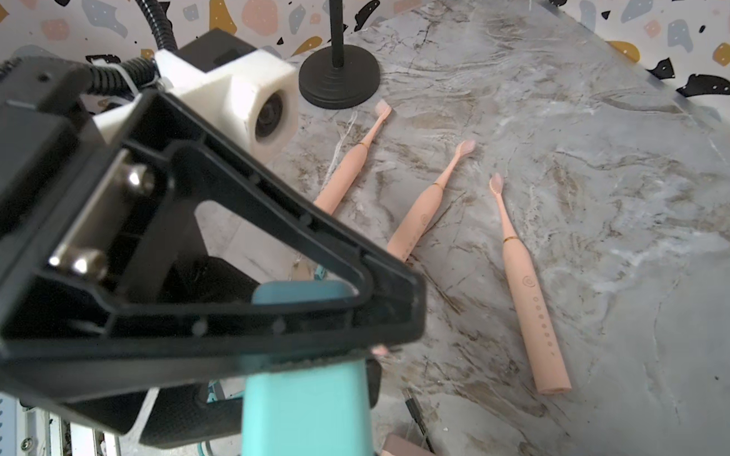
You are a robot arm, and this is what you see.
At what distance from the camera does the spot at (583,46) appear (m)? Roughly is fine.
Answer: ~0.58m
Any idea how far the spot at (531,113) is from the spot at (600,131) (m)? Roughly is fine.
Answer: ~0.08m
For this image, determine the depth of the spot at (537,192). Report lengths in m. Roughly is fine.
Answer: ~0.45m
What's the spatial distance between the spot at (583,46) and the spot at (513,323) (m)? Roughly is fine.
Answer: ~0.41m
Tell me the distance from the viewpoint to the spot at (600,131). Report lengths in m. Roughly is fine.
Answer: ~0.50m
